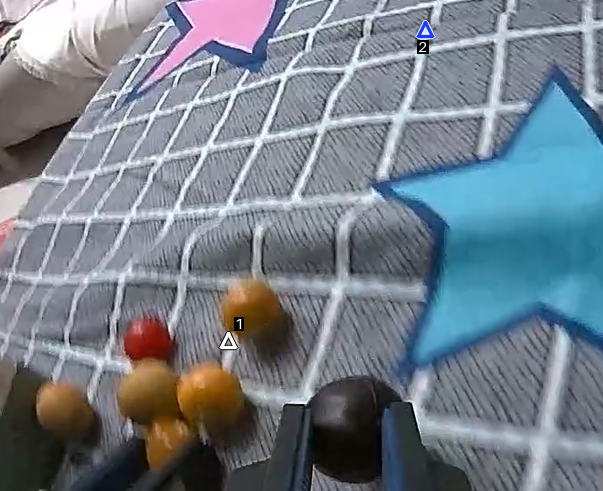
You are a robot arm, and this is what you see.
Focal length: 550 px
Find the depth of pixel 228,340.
206 mm

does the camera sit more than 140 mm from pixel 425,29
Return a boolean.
true

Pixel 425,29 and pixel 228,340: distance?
172 mm

